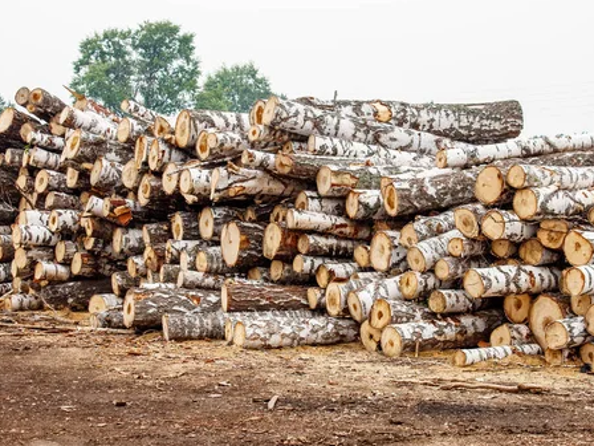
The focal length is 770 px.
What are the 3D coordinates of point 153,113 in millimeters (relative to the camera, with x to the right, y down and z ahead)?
(-2464, -1878, 13292)

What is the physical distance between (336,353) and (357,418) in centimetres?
286

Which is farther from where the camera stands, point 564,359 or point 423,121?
point 423,121

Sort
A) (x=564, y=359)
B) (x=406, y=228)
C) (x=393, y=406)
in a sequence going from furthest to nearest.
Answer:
(x=406, y=228), (x=564, y=359), (x=393, y=406)

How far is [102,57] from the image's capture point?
47271 millimetres

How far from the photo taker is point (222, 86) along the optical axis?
54.7 m

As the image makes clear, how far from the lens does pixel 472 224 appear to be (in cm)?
762

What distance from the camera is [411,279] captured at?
784 cm

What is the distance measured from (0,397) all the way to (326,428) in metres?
2.38

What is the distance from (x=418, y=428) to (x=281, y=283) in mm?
4649

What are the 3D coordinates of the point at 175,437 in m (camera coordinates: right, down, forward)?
(-0.70, 1.23, 4.46)

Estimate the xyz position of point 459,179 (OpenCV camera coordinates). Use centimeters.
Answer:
(184, -49, 860)

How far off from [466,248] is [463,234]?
0.18 m

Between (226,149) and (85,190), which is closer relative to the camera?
(226,149)

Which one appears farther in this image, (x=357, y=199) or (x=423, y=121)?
(x=423, y=121)

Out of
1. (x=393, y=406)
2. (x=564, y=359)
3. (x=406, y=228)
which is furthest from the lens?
(x=406, y=228)

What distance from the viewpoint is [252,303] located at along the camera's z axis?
8529mm

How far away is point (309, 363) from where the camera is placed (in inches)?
283

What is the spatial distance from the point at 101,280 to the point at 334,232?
4204 mm

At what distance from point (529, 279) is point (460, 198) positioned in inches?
64.2

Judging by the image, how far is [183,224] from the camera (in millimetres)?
9915

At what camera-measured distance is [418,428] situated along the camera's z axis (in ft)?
15.3

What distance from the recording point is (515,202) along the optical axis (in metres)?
7.42
